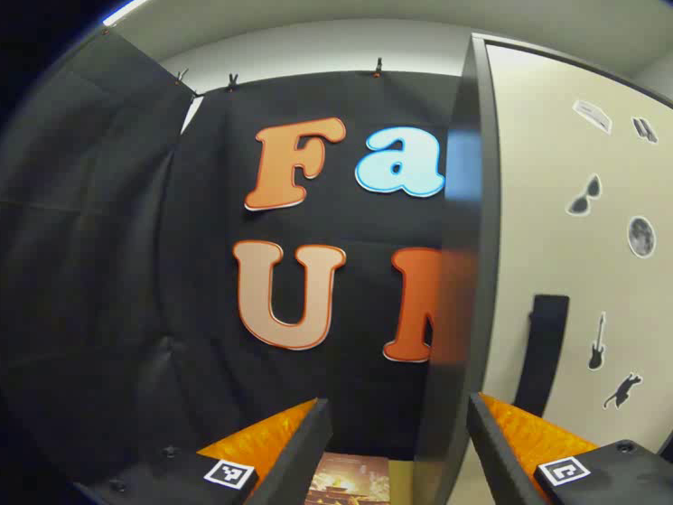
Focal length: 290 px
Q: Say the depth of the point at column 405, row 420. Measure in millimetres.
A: approx. 624 mm
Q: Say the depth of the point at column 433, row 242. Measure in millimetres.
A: approx. 656 mm
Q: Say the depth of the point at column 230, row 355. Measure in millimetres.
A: approx. 769 mm
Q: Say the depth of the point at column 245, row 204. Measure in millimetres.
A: approx. 803 mm
